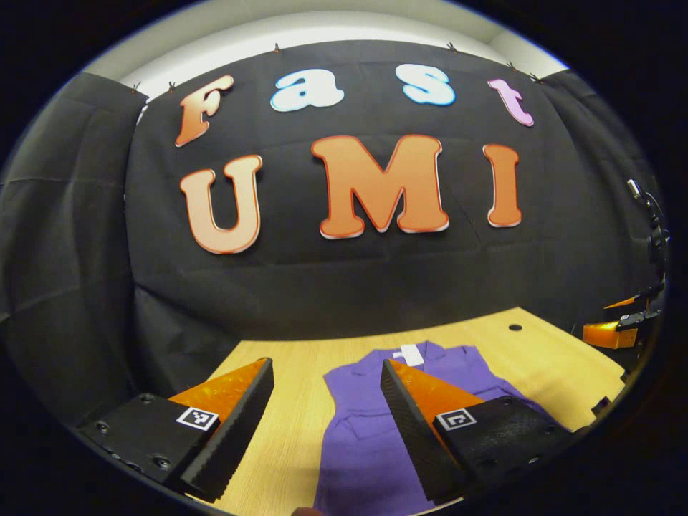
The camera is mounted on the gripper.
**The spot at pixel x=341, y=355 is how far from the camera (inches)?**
26.3 inches

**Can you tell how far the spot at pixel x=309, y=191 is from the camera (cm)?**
65.7 centimetres

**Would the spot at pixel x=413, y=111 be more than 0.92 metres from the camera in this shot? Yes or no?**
No

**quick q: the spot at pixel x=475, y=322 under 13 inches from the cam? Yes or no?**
No

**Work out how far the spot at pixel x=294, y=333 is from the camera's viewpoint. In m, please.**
0.792 metres

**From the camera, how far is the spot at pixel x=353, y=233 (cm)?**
67.5 centimetres

